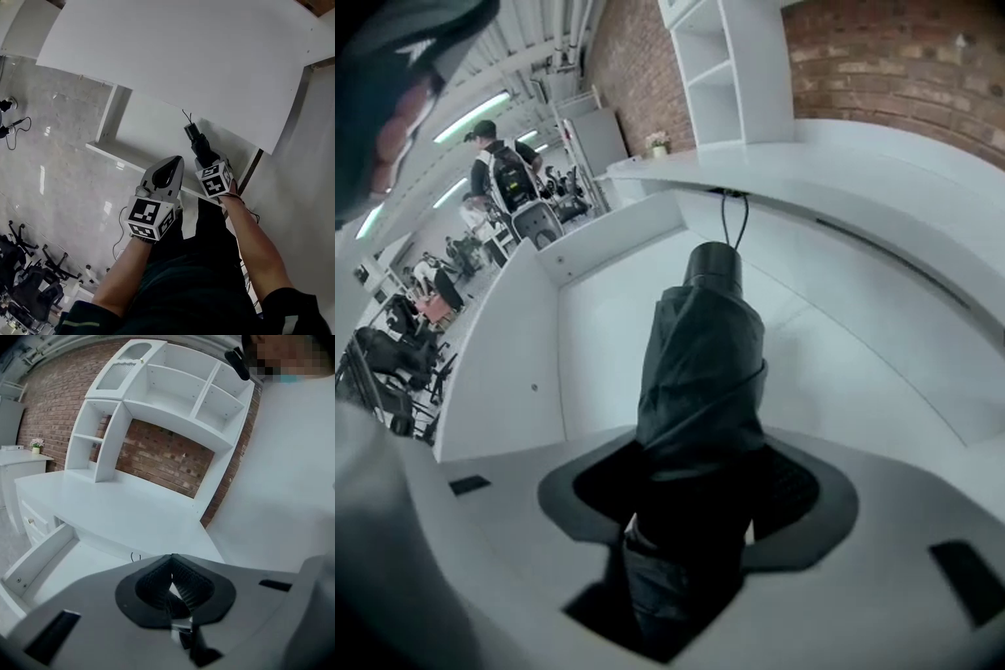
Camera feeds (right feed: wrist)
Operator: Which lies at a shorter distance from the camera: the folded umbrella seen at 703,354 or the open drawer seen at 596,300?
Robot: the folded umbrella
Operator: Which lies at a shorter distance from the camera: pixel 598,317 or pixel 773,289?
Robot: pixel 773,289
Operator: Which lies at a shorter distance from the camera: pixel 782,278 or pixel 574,216?
Robot: pixel 782,278
Operator: Which lies at a shorter distance from the camera: pixel 580,355 or pixel 619,411?
Robot: pixel 619,411
